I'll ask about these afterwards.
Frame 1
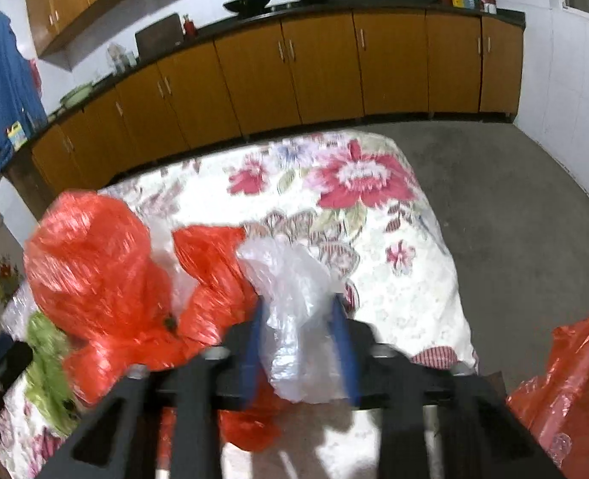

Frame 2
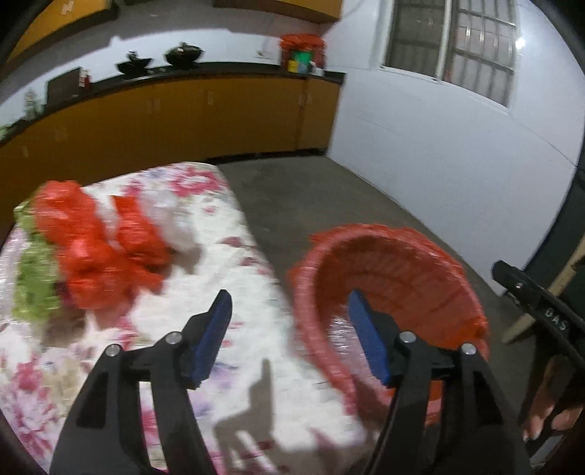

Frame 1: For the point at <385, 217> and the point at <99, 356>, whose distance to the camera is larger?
point at <385, 217>
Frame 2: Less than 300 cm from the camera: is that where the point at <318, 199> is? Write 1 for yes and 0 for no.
1
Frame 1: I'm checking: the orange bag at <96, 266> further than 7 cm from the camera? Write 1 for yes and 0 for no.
1
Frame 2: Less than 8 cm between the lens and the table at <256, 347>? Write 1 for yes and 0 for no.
0
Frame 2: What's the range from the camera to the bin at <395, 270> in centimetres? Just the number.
36
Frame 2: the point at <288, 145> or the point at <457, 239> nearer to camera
point at <457, 239>
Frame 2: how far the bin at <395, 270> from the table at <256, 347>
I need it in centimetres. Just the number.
28
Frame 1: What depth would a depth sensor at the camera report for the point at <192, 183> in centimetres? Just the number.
32
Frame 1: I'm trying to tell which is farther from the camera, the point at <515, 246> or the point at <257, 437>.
point at <515, 246>
